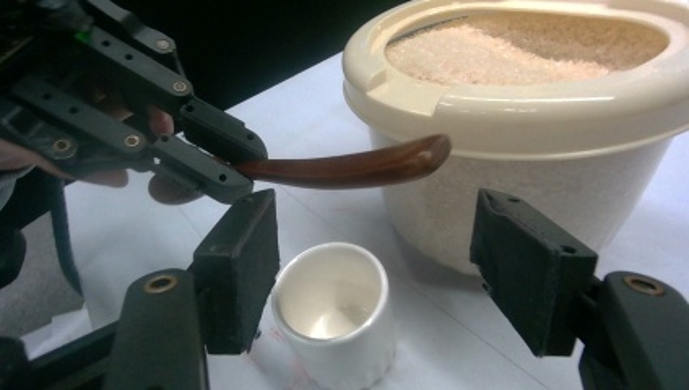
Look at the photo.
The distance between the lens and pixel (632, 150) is sixteen centimetres.
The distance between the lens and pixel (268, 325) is twenty-six centimetres.
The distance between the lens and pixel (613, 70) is twenty centimetres.
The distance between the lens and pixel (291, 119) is forty-eight centimetres.
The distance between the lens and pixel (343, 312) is twenty-four centimetres.
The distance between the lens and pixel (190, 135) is fifteen centimetres.
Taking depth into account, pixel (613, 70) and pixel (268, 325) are twenty-seven centimetres apart.
